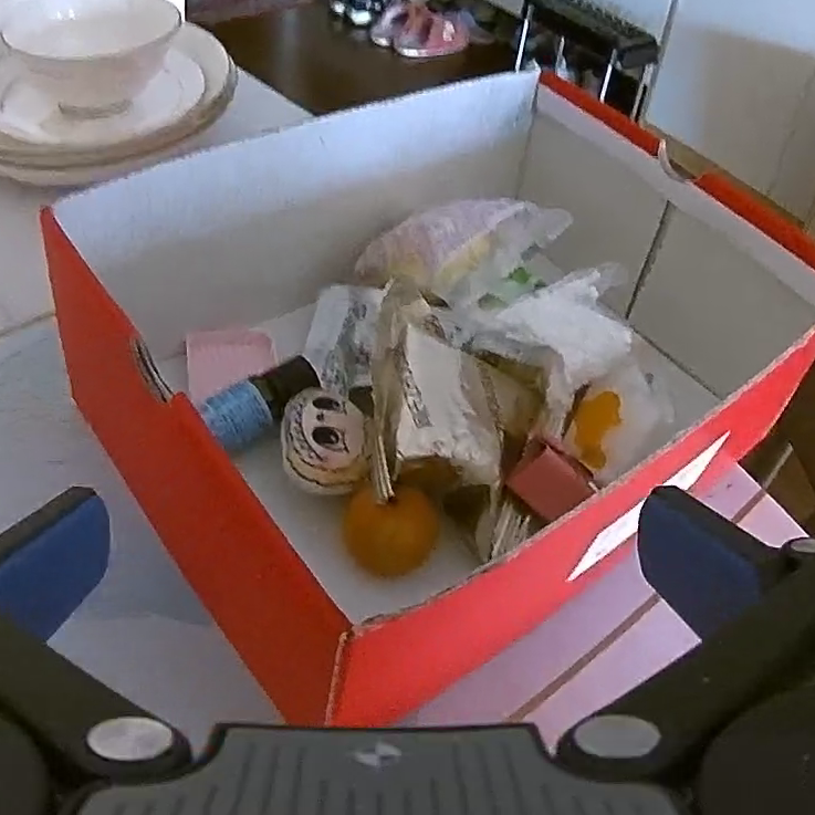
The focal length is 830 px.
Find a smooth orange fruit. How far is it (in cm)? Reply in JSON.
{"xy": [393, 540], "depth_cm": 29.9}
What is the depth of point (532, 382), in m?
0.341
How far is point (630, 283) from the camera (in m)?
0.423
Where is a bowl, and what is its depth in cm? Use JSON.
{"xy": [92, 46], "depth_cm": 47.8}
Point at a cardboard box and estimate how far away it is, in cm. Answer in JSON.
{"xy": [227, 236], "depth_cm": 36.4}
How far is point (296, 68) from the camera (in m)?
2.357
